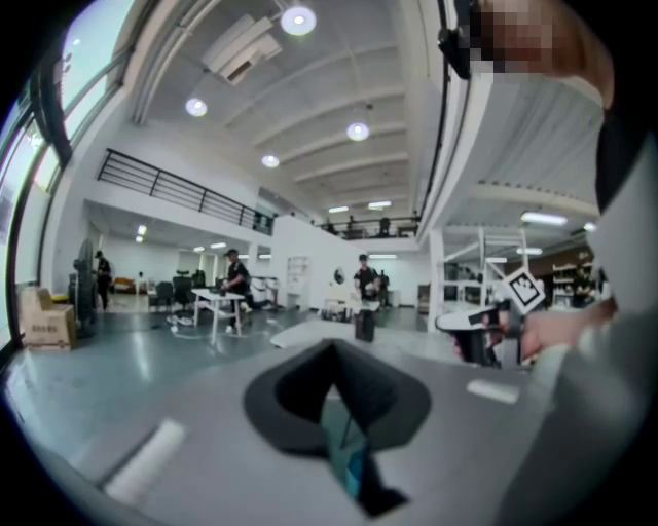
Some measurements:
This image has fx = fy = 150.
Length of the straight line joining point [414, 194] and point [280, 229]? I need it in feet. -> 19.1
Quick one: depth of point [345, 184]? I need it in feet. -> 23.4
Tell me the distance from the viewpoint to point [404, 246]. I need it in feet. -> 17.7
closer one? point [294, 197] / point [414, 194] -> point [414, 194]
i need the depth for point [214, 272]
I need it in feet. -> 20.6
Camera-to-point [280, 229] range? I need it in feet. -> 19.2
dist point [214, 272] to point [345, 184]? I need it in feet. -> 25.1
